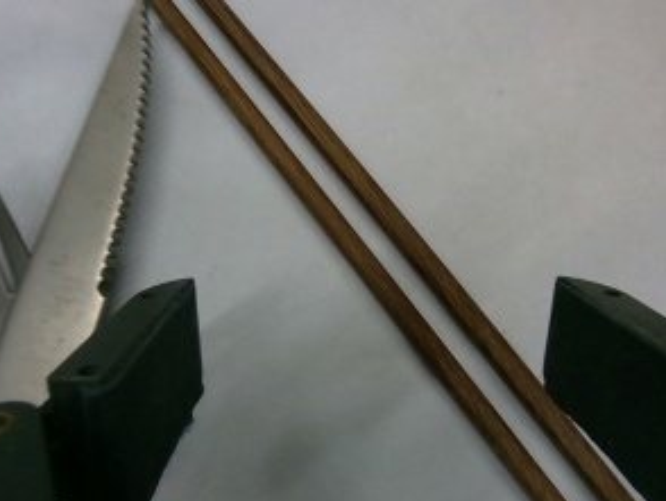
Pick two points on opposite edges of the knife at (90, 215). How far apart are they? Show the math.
Physical size ≈ 1.6 cm
Edge pixels: (52, 200), (117, 226)
Size in the image = sqrt((117 - 52)^2 + (226 - 200)^2) = 70 px
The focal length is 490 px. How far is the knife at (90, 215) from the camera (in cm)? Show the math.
Depth = focal length * physical size / size in the image = 490 * 1.6 / 70 = 11.2 cm
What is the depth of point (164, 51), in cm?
12.6
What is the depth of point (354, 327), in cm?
12.7
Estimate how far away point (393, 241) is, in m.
0.129
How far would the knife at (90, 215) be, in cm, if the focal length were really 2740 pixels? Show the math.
Depth = focal length * physical size / size in the image = 2740 * 1.6 / 70 = 62.6 cm
